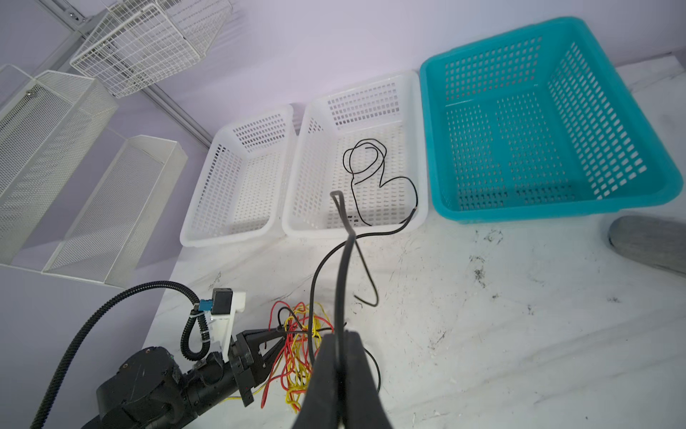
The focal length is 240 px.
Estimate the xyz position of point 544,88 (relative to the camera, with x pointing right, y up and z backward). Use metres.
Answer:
(0.412, 0.222, -0.480)

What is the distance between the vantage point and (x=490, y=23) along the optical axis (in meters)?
0.449

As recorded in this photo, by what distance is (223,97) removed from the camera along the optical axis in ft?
2.253

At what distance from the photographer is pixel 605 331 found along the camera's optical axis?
31.3cm

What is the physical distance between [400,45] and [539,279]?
0.473 m

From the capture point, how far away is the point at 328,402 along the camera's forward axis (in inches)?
2.43

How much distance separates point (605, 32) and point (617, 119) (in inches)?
9.08

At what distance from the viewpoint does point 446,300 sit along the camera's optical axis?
39.3 centimetres

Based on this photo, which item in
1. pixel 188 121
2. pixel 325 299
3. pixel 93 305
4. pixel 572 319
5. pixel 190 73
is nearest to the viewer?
pixel 572 319

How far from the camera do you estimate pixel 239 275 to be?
575 millimetres

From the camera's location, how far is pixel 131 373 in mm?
270

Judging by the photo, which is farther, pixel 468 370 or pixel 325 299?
pixel 325 299

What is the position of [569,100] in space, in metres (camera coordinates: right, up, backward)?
(0.401, 0.174, -0.417)

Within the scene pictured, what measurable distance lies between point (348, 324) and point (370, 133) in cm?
41.4

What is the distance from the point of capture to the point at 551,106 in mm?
460

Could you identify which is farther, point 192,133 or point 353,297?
point 192,133

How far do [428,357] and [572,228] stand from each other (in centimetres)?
29.0

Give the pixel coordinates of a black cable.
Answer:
[340,282]
